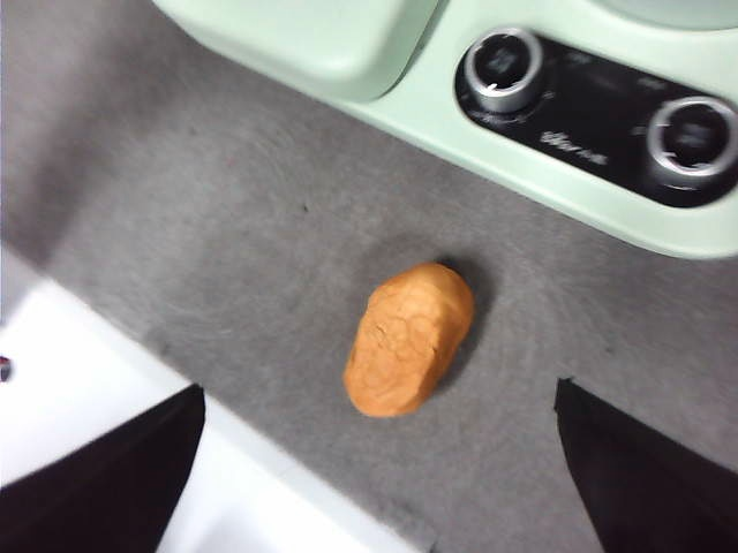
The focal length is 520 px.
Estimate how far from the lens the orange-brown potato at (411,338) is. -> It's roughly 10.5 inches from the lens.
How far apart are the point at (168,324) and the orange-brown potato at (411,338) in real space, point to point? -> About 7.6 inches, straight-line.
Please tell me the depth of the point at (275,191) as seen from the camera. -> Estimated at 13.8 inches.
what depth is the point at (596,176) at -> About 9.3 inches.
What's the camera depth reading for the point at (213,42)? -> Its depth is about 11.9 inches.
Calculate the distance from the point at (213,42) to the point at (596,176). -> Around 8.8 inches.
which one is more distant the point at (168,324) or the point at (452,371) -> That's the point at (168,324).
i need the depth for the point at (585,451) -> Looks like 4.2 inches.
